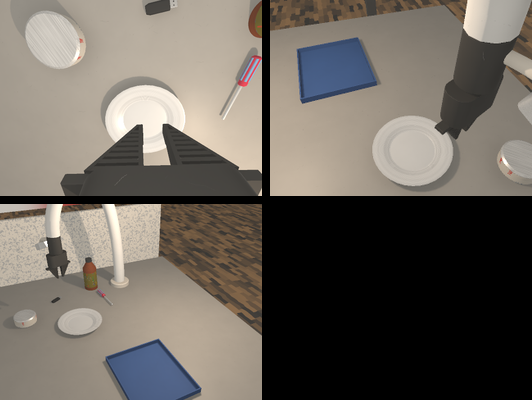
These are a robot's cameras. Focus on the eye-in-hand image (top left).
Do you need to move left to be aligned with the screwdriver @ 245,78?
No
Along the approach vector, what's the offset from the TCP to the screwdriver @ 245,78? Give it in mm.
157 mm
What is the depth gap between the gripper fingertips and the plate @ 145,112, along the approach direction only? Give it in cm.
16.9 cm
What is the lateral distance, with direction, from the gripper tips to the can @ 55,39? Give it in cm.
Left by 14.1 cm
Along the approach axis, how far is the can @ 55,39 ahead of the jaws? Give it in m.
0.137 m
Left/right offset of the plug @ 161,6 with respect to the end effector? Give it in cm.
Right by 2.3 cm
